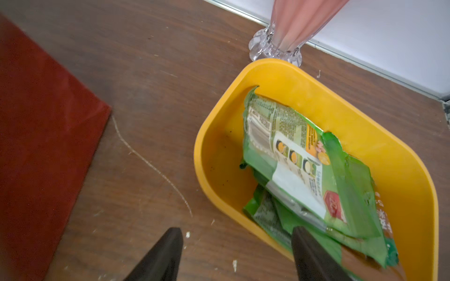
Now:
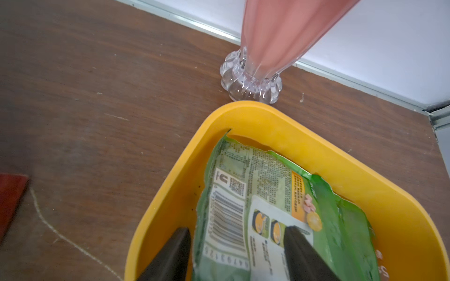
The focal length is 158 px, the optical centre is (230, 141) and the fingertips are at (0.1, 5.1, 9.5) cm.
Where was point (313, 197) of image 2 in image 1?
[324, 145]
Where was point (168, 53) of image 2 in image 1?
[207, 29]
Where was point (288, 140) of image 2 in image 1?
[306, 97]
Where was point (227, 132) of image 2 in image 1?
[256, 87]
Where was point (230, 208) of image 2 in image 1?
[261, 131]
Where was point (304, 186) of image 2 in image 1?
[316, 135]
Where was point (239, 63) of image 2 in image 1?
[266, 38]
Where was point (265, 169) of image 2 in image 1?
[286, 117]
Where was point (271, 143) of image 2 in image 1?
[290, 102]
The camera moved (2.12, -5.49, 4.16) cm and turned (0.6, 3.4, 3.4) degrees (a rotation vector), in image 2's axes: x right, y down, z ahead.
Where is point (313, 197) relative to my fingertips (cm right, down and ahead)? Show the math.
Same point in image 1: (324, 145)
Lens distortion: small
With the camera's turn undone = (324, 145) rotated by (-0.6, -3.4, -3.4) degrees = (312, 141)
Parallax in y = 141 - 197 = -56 px
Pixels from centre = 141 - 141 = 0 px
Depth = (focal length * move down - pixels from centre * move ahead) / parallax = (158 * (-5.49) - 0 * 4.16) / (-56) = (-867.42 - 0) / (-56) = -867.42 / (-56) = 15.5 cm
Right of the camera ~ 8.1 cm
Down from the camera ~ 5.2 cm
From the fingertips = (right, down, depth) - fingertips = (8.1, 5.2, 15.5) - (0.1, 5.1, 9.5) = (8.0, 0.1, 6.0) cm
Would closing now pinch that exact spot? no
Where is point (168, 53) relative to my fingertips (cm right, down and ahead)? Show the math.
Same point in image 1: (207, 29)
Lens distortion: small
With the camera's turn undone = (207, 29) rotated by (-0.6, -3.4, -3.4) degrees = (191, 32)
Parallax in x = 191 - 168 = 23 px
Pixels from centre = 191 - 230 = -39 px
Depth = (focal length * move right - pixels from centre * move ahead) / parallax = (158 * 2.12 - (-39) * 4.16) / 23 = (334.96 - (-162.24)) / 23 = 497.2 / 23 = 21.6 cm
Right of the camera ~ -8.6 cm
Down from the camera ~ -11.2 cm
From the fingertips = (right, down, depth) - fingertips = (-8.6, -11.2, 21.6) - (0.1, 5.1, 9.5) = (-8.7, -16.3, 12.1) cm
Would closing now pinch that exact spot? no
